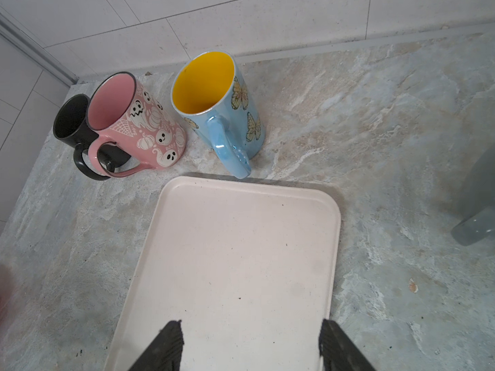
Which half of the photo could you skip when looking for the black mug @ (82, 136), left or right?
Right.

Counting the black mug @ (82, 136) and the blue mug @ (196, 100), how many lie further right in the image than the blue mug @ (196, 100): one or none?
None.

